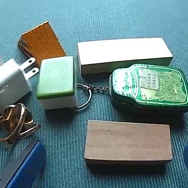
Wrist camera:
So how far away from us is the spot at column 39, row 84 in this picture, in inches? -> Around 5 in.
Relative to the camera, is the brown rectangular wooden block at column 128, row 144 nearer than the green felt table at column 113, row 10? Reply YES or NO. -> YES
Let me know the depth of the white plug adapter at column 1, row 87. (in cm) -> Roughly 12 cm.
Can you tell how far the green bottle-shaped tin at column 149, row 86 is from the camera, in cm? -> Depth: 13 cm.
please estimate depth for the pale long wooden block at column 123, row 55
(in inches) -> The camera is 6 in from the pale long wooden block at column 123, row 55.
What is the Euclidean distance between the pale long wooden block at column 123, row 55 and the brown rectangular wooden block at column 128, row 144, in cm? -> I'd say 8 cm.
